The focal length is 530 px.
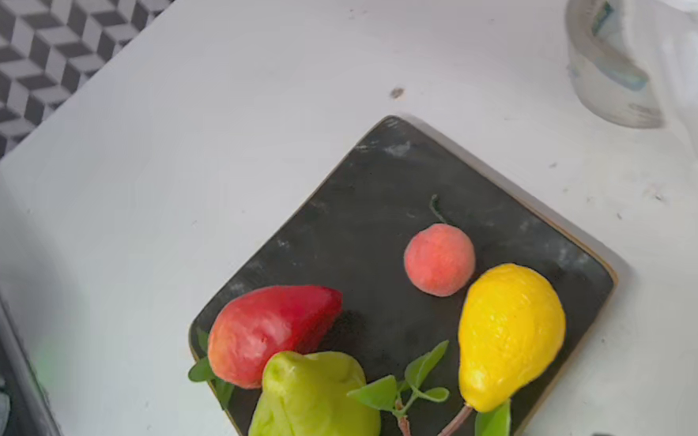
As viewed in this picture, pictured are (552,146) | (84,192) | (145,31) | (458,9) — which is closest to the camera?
(552,146)

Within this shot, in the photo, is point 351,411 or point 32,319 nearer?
point 351,411

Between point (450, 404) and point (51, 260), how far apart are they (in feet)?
1.194

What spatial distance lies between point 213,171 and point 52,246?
0.156 meters

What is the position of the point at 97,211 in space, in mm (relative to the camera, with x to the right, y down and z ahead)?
(-211, -7, 490)

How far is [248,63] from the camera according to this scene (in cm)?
49.9

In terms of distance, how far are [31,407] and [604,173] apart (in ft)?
1.377

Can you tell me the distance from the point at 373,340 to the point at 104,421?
198mm

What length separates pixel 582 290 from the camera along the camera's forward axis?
0.281 metres

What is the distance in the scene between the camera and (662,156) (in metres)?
0.299

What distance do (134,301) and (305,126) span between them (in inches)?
6.97

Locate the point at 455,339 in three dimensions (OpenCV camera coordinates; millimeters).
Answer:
(63, 64, 302)

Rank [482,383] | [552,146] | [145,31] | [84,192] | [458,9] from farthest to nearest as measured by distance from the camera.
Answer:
[145,31]
[84,192]
[458,9]
[552,146]
[482,383]

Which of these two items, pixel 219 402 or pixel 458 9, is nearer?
pixel 219 402

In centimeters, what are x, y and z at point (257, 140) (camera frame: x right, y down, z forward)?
(-7.1, -6.0, 44.8)

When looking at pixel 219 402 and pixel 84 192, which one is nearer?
pixel 219 402

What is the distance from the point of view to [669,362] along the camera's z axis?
257 millimetres

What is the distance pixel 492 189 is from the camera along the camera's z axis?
1.077 feet

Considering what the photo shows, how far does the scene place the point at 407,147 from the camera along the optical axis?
370 millimetres

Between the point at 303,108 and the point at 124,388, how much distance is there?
22.9cm

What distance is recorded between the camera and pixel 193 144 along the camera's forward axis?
0.480 m

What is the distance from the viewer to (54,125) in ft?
1.904

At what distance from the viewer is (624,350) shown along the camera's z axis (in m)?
0.269
